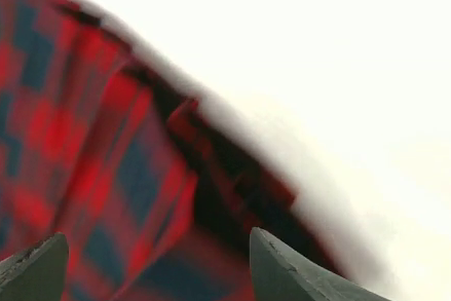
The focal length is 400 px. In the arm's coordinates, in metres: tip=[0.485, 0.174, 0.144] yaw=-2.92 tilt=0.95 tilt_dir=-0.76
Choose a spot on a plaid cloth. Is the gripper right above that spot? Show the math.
Plaid cloth: pixel (102, 156)
Where the gripper would land: (274, 195)
Offset right in the image ~ -0.107 m
Offset up in the image ~ 0.021 m
Image right, in the arm's axes = (cos(yaw), sin(yaw)) = (cos(-2.92), sin(-2.92)) = (-0.976, -0.220)
Image up, in the arm's axes = (-sin(yaw), cos(yaw)) = (0.220, -0.976)
Move = offset right * image right + offset up * image up = -0.107 * (-0.976, -0.220) + 0.021 * (0.220, -0.976) = (0.109, 0.003) m
Target = tip + move = (0.485, 0.174) + (0.109, 0.003) = (0.594, 0.177) m
Length of the move = sqrt(0.109**2 + 0.003**2) = 0.109 m
Lined up (within 0.02 m)? 0.109 >= 0.02, so no
